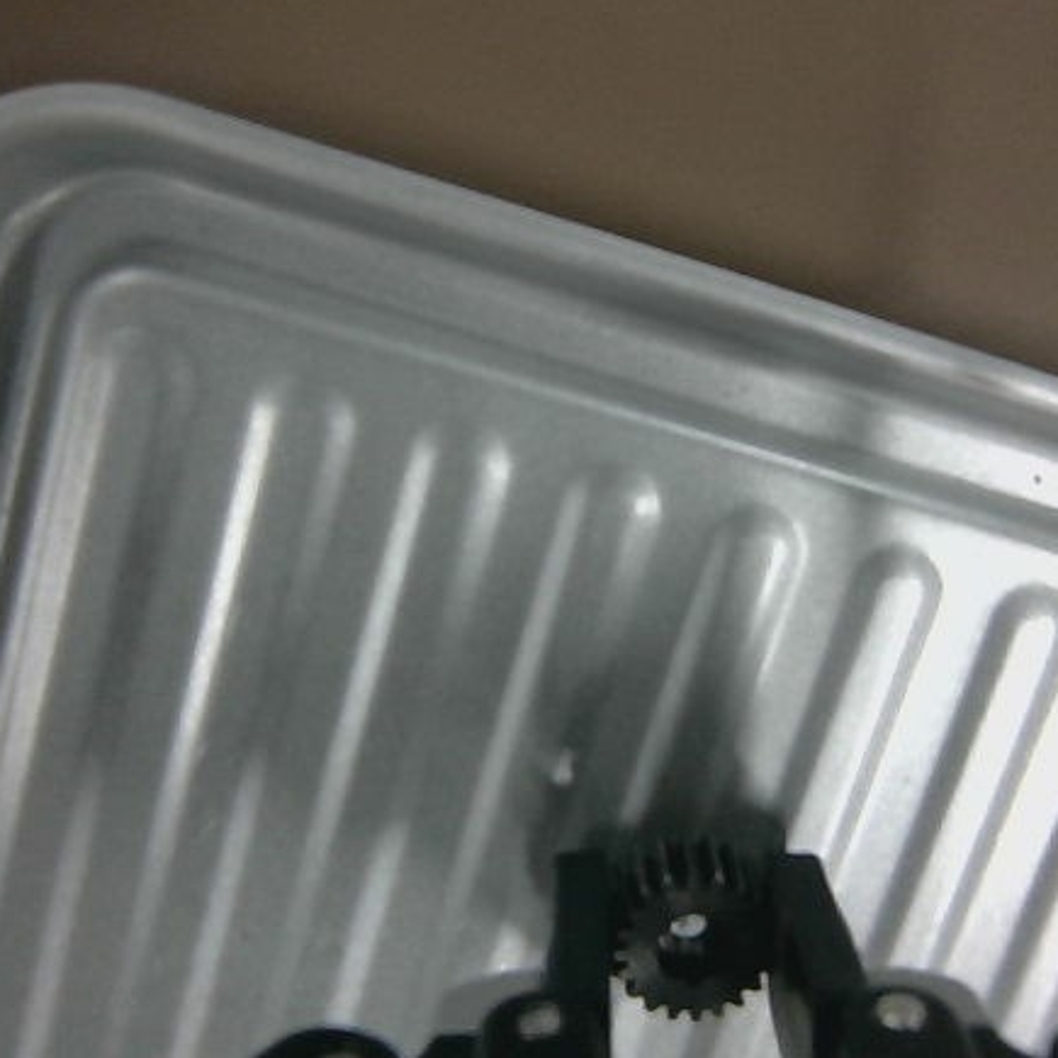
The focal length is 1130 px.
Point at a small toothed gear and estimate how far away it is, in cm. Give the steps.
Position in the image: (691, 932)
Endpoints: (690, 842), (690, 1017)
Apparent size = 1017 - 842 = 175 px
True size: about 2.1 cm
Depth = focal length * true size / apparent size = 1130 * 2.1 / 175 = 13.6 cm
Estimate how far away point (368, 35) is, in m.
0.13
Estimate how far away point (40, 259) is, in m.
0.13
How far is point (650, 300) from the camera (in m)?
0.14
